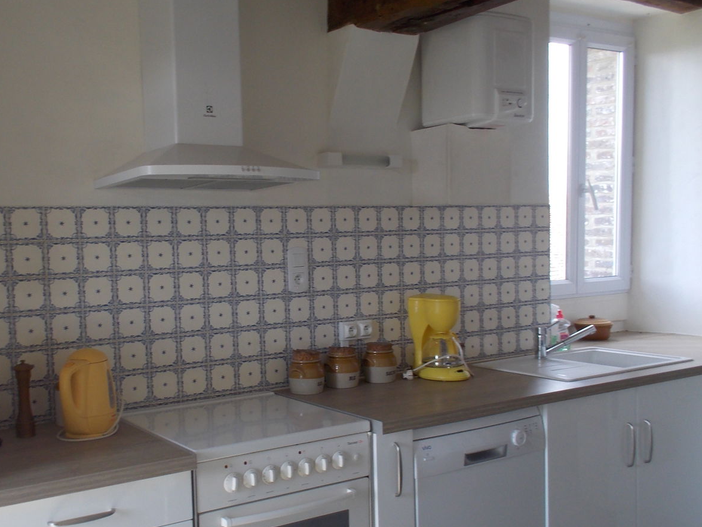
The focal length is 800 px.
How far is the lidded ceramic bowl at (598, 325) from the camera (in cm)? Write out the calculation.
Opposite edges: (572, 324), (613, 324)
Actual span ~ 21.3 cm
Span in the image = 613 - 572 = 41 px
Distance from the camera = focal length * actual span / span in the image = 800 * 21.3 / 41 = 415.6 cm
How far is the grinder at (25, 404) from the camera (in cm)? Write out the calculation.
Opposite edges: (23, 360), (25, 438)
Actual span ~ 23.2 cm
Span in the image = sqrt((25 - 23)**2 + (438 - 360)**2) = 78 px
Distance from the camera = focal length * actual span / span in the image = 800 * 23.2 / 78 = 237.9 cm
